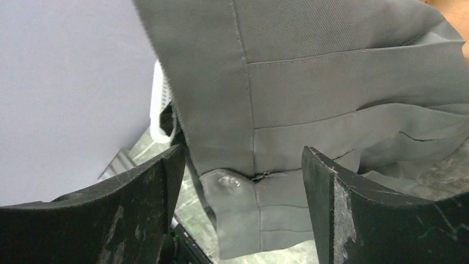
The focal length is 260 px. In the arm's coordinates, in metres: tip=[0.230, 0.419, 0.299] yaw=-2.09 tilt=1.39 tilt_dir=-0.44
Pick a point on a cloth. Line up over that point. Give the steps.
Cloth: pixel (318, 64)
Where the gripper would land: (269, 173)
Offset right in the image ≈ 0.051 m
Offset up in the image ≈ 0.049 m
Image right, in the arm's axes = (cos(yaw), sin(yaw)) = (cos(-2.09), sin(-2.09)) = (-0.496, -0.868)
Image up, in the arm's axes = (-sin(yaw), cos(yaw)) = (0.868, -0.496)
Move = offset right · image right + offset up · image up = 0.051 · (-0.496, -0.868) + 0.049 · (0.868, -0.496) = (0.017, -0.069) m
New position = tip + move = (0.230, 0.419) + (0.017, -0.069) = (0.247, 0.350) m
Distance to move = √(0.017² + (-0.069)²) = 0.071 m
Lined up before the move (within 0.02 m)? 0.071 ≥ 0.02, so no
